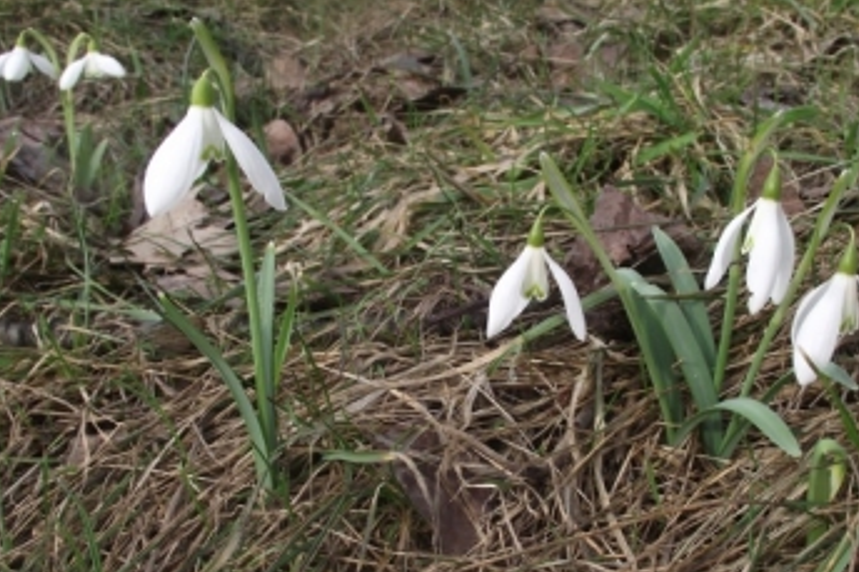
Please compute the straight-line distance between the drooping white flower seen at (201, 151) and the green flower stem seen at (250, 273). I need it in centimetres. 4 centimetres
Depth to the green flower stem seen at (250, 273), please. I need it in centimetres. 35 centimetres
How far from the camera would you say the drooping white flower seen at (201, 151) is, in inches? 13 inches
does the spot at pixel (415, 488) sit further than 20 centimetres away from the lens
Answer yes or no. yes
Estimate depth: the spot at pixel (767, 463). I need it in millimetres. 355 millimetres
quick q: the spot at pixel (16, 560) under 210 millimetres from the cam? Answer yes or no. no
